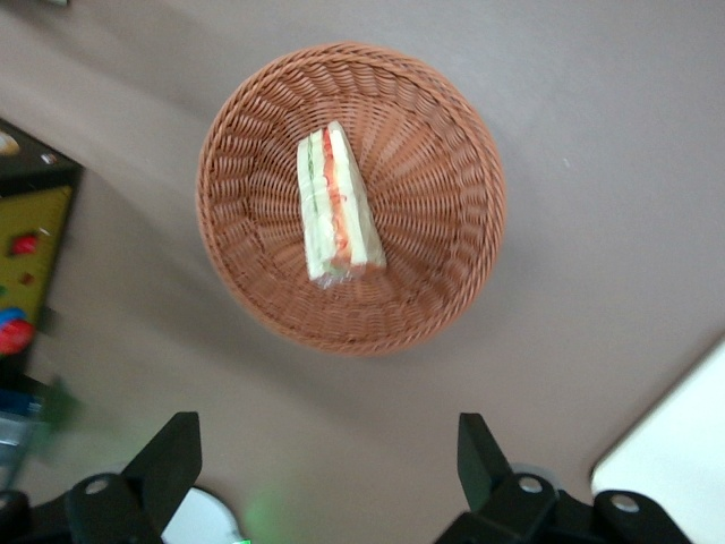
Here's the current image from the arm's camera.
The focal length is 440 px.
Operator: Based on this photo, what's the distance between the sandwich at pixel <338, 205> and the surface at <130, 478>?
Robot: About 0.28 m.
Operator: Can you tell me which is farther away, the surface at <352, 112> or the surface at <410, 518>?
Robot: The surface at <410, 518> is more distant.
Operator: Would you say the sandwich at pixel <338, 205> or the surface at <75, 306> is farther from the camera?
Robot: My answer is the surface at <75, 306>.
